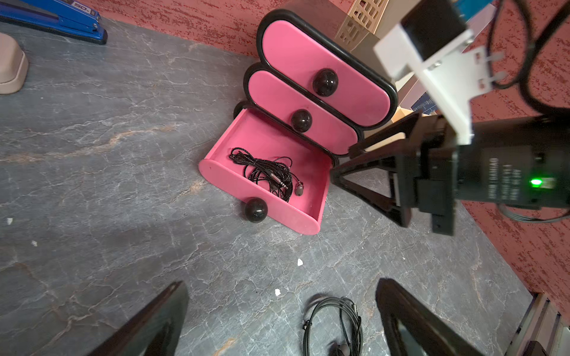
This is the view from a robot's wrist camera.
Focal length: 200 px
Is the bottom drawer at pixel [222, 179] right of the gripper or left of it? Left
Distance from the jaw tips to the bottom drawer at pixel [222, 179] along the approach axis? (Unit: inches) 7 inches
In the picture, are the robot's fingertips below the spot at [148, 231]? Yes
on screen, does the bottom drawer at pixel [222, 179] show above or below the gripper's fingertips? Above
